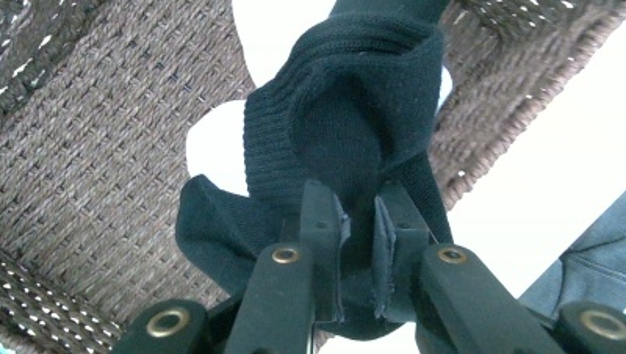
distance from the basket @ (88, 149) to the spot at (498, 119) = 28.3 cm.
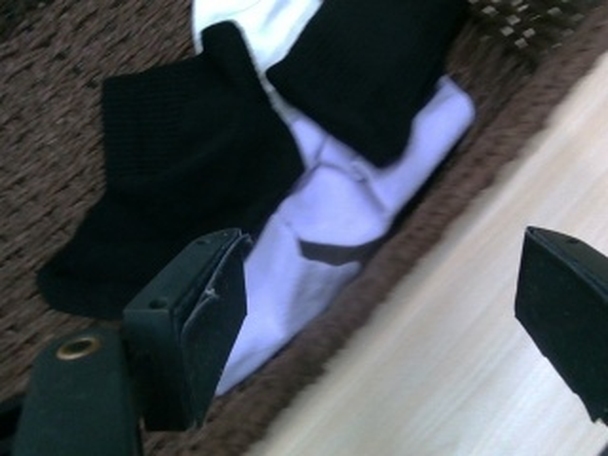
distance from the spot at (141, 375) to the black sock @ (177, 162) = 16.0 cm.
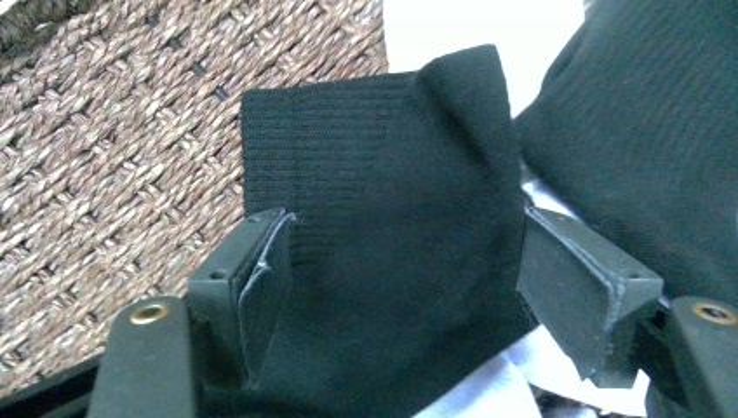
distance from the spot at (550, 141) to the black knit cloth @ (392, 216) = 5.8 cm.
